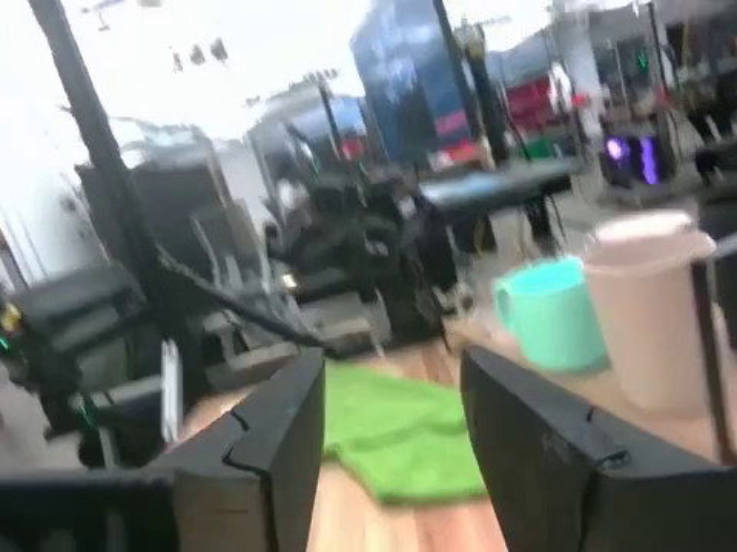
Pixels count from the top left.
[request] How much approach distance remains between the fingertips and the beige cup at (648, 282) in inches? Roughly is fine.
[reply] Roughly 8 in ahead of the tips.
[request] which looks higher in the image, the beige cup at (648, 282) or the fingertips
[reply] The beige cup at (648, 282) is higher in the image.
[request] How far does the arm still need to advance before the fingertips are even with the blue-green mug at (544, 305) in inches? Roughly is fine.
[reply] 12 in along the approach axis.
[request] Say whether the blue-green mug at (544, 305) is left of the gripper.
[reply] No
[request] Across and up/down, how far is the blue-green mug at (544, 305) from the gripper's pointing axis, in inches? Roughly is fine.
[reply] Shift 7 in right and 5 in down.
